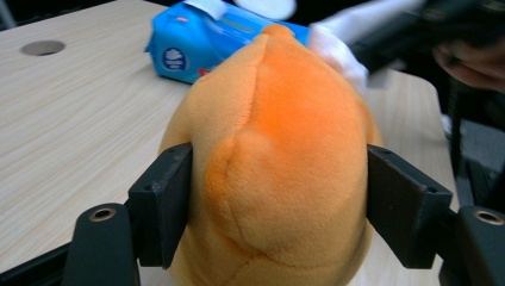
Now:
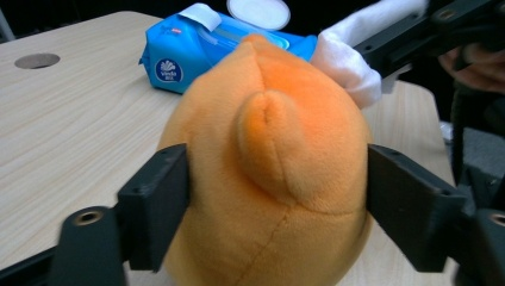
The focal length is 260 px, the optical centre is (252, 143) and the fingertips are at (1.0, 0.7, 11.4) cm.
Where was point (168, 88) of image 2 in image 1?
[173, 77]
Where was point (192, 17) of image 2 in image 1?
[197, 5]
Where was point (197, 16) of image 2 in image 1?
[202, 4]
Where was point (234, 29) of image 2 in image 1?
[239, 18]
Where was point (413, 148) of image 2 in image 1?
[414, 139]
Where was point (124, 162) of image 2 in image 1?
[131, 149]
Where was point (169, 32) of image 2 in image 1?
[175, 21]
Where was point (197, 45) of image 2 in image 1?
[203, 34]
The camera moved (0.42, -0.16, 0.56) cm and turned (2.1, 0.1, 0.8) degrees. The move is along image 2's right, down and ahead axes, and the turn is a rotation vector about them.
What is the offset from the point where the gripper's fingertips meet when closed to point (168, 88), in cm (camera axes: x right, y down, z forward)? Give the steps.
In image 1: (173, 77)
Lens distortion: small
Without the rotation = (173, 77) rotated by (-2.1, -0.1, -0.8) degrees = (172, 88)
Parallax in x = 172 − 168 = 4 px, too small to triangulate
Depth by eye ≈ 30.9 cm
Right of the camera = (x − centre x) × depth ÷ focal length = (168 − 252) × 30.9 ÷ 260 = -10.0 cm
Down from the camera = (y − centre y) × depth ÷ focal length = (88 − 143) × 30.9 ÷ 260 = -6.5 cm
Offset = (right, down, depth) − fingertips = (-10.0, -6.5, 30.9) − (1.0, 0.7, 11.4) = (-11.0, -7.2, 19.5) cm
Would closing now pinch that exact spot? no
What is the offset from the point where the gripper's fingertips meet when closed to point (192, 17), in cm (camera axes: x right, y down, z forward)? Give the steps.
In image 1: (197, 5)
Lens distortion: small
Without the rotation = (197, 5) rotated by (-2.1, -0.1, -0.8) degrees = (196, 18)
Parallax in x = 196 − 192 = 4 px, too small to triangulate
Depth by eye ≈ 29.7 cm
Right of the camera = (x − centre x) × depth ÷ focal length = (192 − 252) × 29.7 ÷ 260 = -6.9 cm
Down from the camera = (y − centre y) × depth ÷ focal length = (17 − 143) × 29.7 ÷ 260 = -14.4 cm
Offset = (right, down, depth) − fingertips = (-6.9, -14.4, 29.7) − (1.0, 0.7, 11.4) = (-7.9, -15.1, 18.3) cm
Would closing now pinch that exact spot? no
